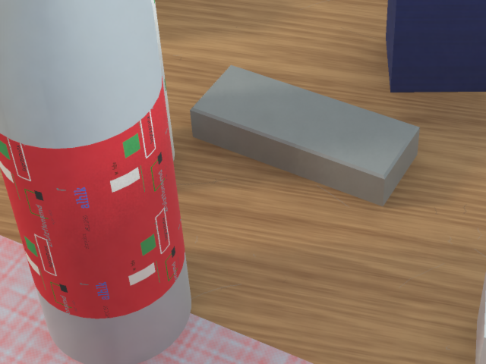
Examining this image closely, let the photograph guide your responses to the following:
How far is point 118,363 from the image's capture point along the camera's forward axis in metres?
0.520

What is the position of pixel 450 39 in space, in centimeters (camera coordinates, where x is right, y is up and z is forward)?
(12.5, 8.5, 63.0)

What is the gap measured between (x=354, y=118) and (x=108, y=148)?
0.223 m

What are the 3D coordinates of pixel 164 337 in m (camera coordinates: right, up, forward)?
(-0.039, -0.078, 0.522)

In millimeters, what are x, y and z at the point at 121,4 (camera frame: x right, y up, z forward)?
(-46, 67, 397)

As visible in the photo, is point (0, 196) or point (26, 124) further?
point (0, 196)

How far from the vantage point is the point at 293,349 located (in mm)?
526

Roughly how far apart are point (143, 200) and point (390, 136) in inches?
7.66

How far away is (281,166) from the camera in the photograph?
0.614m

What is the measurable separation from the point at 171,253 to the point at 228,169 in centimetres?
13.5

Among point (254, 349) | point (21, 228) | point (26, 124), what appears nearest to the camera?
point (26, 124)

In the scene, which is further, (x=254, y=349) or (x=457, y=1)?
(x=457, y=1)

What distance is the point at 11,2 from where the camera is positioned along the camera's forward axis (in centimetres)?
38.2

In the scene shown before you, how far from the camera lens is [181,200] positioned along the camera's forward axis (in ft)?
1.981

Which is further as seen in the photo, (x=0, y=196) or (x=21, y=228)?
(x=0, y=196)

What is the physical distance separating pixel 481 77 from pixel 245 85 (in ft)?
0.482

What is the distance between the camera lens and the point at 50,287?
0.489m

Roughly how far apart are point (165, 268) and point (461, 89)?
0.258 metres

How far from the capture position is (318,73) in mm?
679

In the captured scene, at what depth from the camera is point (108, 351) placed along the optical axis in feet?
1.682

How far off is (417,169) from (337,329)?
4.96 inches

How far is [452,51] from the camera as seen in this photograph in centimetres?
63.6

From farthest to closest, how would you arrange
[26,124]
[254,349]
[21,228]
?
1. [254,349]
2. [21,228]
3. [26,124]
